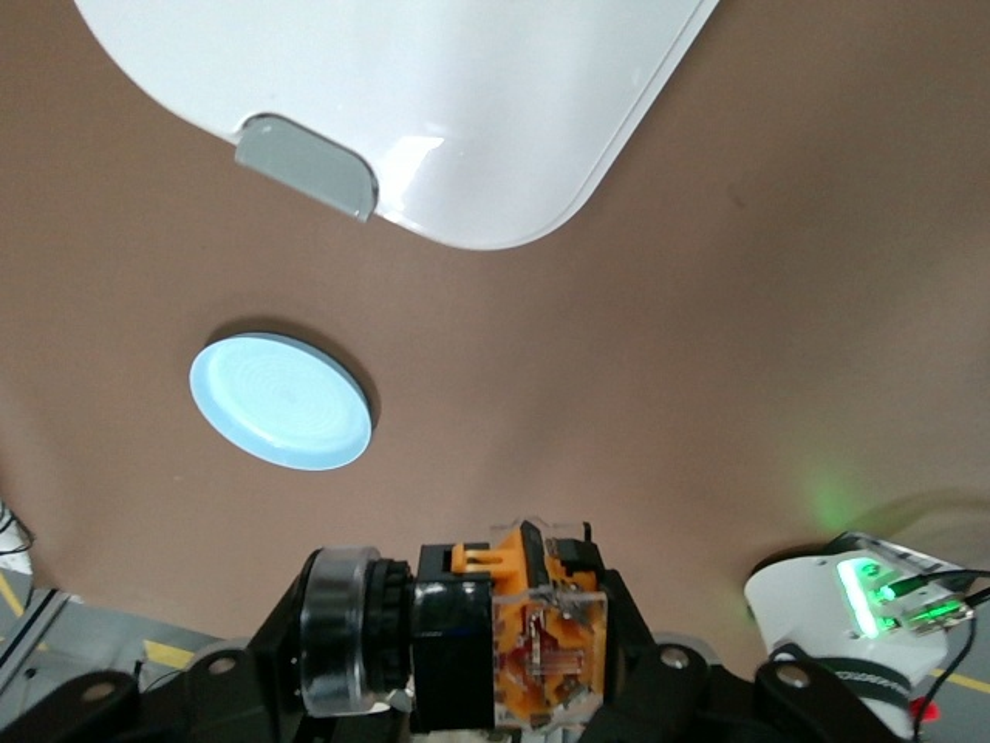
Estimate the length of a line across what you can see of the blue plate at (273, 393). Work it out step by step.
Actual size: about 18.4 cm
Opposite edges: (197, 358), (369, 443)
Apparent size = sqrt((369 - 197)^2 + (443 - 358)^2) = 192 px
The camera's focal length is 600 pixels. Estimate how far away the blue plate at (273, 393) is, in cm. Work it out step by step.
Distance = focal length * actual size / apparent size = 600 * 18.4 / 192 = 57.5 cm
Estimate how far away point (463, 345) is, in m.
0.531
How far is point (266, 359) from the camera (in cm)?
56.8
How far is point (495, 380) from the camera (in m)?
0.553
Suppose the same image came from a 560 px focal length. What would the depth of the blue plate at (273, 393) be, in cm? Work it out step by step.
Distance = focal length * actual size / apparent size = 560 * 18.4 / 192 = 53.7 cm
